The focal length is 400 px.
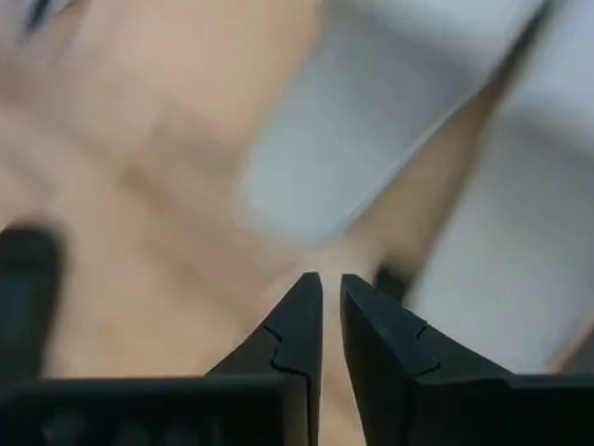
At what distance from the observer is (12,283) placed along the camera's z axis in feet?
1.48

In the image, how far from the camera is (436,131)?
39.1 cm

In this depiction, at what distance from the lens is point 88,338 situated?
48.5cm

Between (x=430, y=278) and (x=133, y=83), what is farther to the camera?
(x=133, y=83)

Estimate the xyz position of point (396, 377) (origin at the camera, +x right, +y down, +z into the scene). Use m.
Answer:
(0.017, 0.026, 0.067)

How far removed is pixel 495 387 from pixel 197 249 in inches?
16.98

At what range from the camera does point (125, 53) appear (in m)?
0.47

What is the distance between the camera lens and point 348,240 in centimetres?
41.3

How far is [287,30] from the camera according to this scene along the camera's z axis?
0.43 metres

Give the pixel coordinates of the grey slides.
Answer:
(339, 136)

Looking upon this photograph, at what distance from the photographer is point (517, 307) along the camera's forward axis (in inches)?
14.13

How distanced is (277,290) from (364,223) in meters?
0.12

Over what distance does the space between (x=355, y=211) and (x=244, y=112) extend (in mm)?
164

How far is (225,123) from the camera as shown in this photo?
1.455ft

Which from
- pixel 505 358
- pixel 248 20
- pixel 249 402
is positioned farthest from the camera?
pixel 248 20

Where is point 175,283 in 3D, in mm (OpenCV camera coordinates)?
(-138, 68, 458)

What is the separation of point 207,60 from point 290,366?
0.45m

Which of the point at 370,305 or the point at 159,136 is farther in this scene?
the point at 159,136
